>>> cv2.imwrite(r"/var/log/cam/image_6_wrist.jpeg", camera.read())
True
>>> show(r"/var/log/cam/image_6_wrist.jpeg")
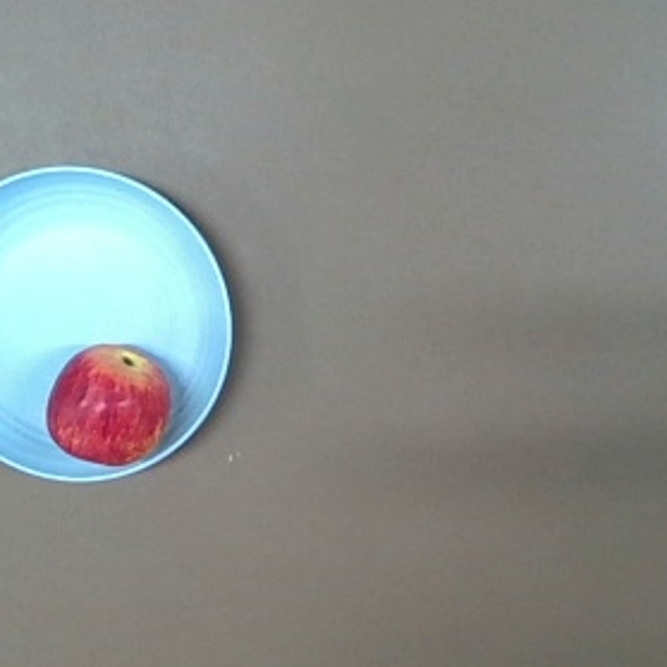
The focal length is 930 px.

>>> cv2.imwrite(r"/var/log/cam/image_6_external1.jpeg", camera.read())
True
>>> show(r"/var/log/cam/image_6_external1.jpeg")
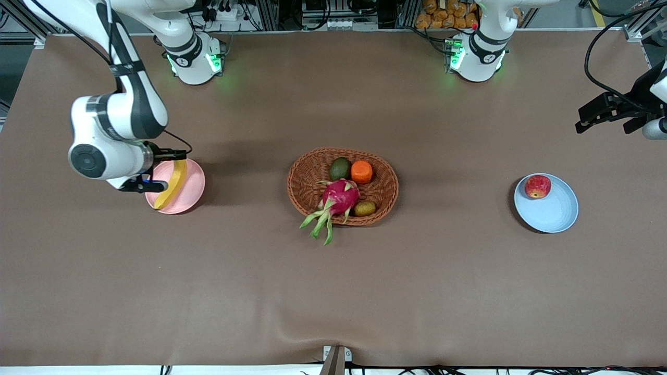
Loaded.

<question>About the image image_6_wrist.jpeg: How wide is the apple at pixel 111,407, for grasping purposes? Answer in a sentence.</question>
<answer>In reality, the apple at pixel 111,407 is 71 mm wide.</answer>
